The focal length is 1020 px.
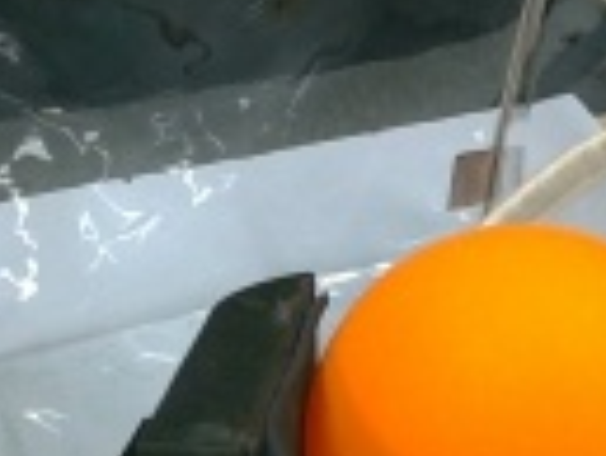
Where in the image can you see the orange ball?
(519, 439)

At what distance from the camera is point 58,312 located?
41.8 centimetres

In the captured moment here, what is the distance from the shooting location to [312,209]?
1.542ft

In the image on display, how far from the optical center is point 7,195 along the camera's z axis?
44.5 centimetres

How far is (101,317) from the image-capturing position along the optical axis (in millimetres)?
417

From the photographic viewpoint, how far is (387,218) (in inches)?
18.45

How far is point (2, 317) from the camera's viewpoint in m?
0.413

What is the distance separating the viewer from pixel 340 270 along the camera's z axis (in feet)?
1.455

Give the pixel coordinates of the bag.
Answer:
(147, 91)

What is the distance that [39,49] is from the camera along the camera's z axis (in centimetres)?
35.2
